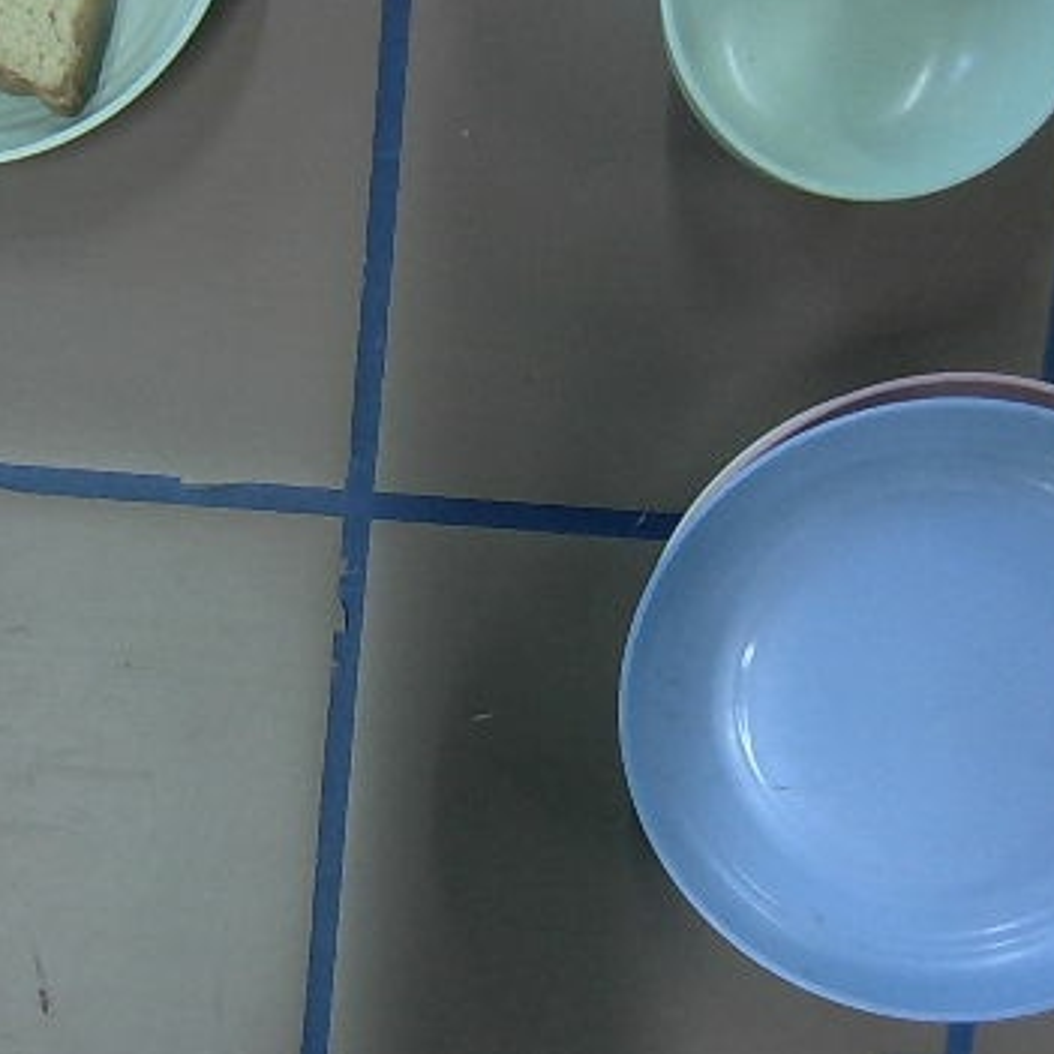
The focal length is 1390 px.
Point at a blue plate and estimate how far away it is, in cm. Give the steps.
Pixel: (947, 653)
Edge pixels: (951, 400), (951, 1019)
Span in pixels = 1019 - 400 = 619 px
True span ≈ 21.2 cm
Distance = focal length · true span / span in pixels = 1390 · 21.2 / 619 = 47.6 cm
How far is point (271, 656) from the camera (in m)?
0.50
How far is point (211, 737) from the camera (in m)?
0.51
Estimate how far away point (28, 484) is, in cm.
49.7
